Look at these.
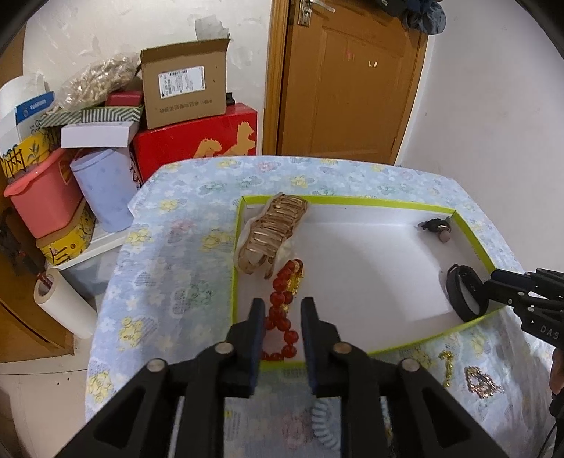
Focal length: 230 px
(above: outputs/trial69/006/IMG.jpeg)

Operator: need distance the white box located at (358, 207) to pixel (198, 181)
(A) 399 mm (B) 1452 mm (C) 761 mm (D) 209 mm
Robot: (D) 209 mm
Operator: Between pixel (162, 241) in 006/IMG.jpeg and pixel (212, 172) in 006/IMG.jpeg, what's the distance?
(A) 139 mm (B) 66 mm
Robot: (A) 139 mm
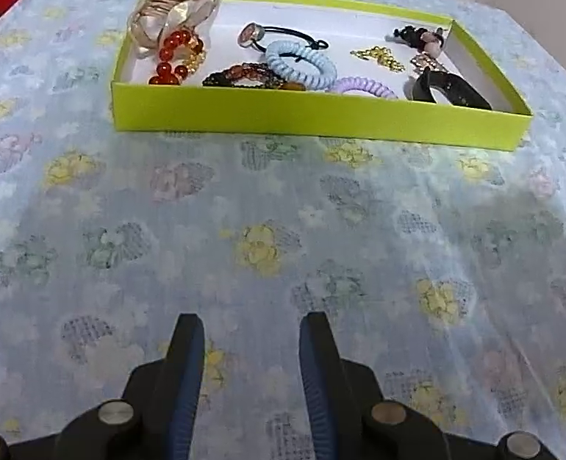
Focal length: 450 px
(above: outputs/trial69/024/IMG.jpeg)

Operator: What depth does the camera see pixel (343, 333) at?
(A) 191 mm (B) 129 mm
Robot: (A) 191 mm
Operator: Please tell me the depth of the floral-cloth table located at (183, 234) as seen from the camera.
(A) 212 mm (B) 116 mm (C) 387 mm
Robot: (A) 212 mm
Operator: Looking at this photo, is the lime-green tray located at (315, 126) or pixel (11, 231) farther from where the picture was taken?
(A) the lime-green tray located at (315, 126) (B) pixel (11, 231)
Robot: (A) the lime-green tray located at (315, 126)
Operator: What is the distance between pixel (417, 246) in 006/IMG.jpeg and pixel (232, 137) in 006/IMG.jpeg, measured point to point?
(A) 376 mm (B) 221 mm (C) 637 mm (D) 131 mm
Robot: (C) 637 mm
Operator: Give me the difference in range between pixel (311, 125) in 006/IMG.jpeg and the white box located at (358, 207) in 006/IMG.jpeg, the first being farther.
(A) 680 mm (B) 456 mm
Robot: (A) 680 mm
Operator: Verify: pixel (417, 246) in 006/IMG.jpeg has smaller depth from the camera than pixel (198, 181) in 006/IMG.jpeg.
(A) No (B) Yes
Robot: (B) Yes
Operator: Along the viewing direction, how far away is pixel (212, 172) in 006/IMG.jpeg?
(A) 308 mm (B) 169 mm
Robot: (A) 308 mm
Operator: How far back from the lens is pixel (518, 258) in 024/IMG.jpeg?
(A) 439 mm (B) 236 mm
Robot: (B) 236 mm
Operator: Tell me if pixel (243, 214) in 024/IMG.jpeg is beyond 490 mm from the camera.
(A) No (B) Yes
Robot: (A) No
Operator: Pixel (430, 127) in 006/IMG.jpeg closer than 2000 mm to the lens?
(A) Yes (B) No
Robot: (A) Yes
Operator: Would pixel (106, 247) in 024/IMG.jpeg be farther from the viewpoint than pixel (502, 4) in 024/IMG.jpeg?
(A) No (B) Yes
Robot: (A) No
